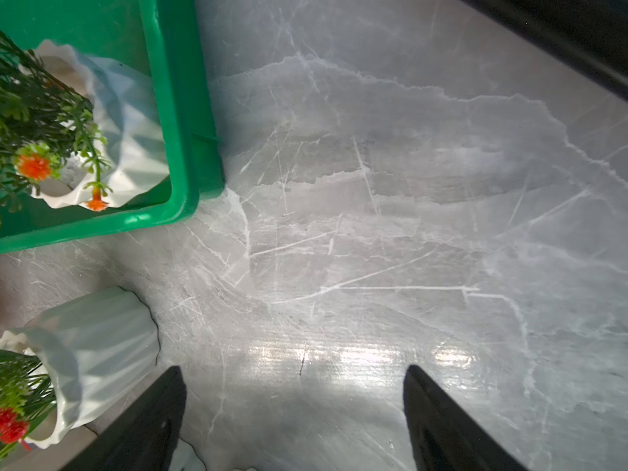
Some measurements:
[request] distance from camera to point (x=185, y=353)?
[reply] ~237 mm.
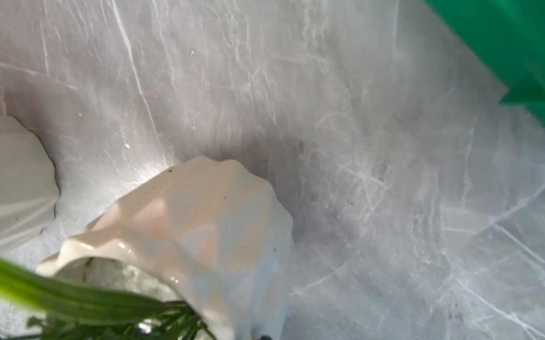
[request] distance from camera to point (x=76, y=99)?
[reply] ~178 mm.
